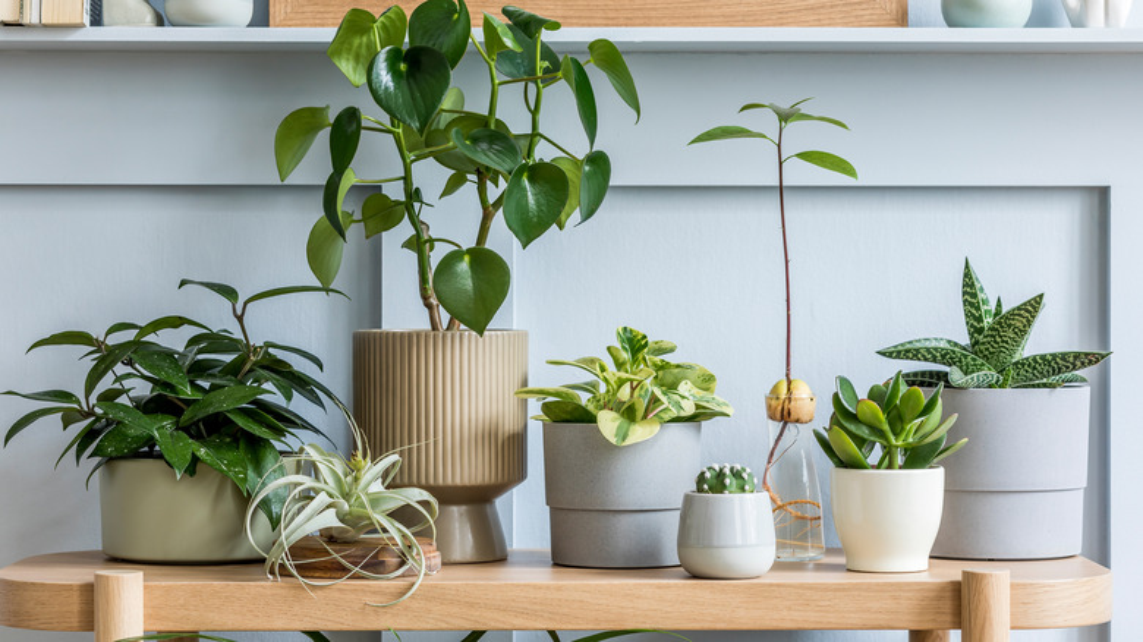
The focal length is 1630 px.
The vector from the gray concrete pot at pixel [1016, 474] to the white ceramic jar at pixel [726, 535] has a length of 0.27 m.
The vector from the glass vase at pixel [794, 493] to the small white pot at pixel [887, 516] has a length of 0.11 m.
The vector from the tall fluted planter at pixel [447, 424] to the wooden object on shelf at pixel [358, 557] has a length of 0.14 m.
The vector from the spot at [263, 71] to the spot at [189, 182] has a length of 0.12 m.
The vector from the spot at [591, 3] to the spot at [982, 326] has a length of 0.45 m.
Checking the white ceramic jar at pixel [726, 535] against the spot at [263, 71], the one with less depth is the white ceramic jar at pixel [726, 535].
